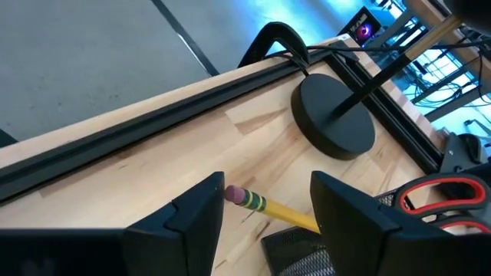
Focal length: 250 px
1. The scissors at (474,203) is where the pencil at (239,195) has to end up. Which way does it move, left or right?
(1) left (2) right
(2) right
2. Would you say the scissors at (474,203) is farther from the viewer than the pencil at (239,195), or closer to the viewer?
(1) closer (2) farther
(2) farther
